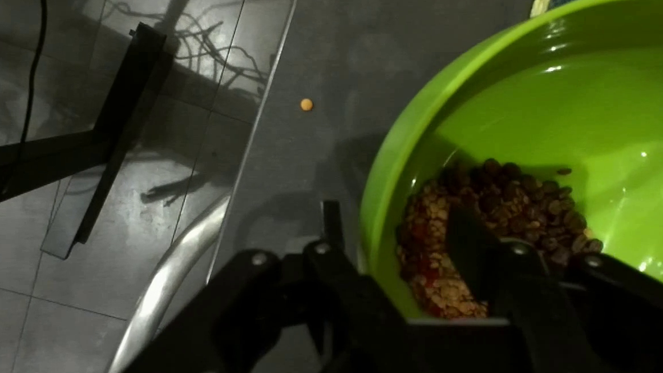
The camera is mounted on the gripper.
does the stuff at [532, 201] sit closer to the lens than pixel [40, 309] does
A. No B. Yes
B
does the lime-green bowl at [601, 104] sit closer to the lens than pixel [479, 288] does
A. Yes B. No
B
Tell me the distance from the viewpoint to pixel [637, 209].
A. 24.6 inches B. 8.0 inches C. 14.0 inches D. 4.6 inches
B
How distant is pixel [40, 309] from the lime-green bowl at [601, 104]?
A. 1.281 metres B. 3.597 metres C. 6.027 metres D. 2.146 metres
A
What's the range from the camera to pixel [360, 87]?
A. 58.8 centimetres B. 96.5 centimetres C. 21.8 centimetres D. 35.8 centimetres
C
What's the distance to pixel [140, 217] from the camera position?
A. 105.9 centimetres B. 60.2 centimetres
A
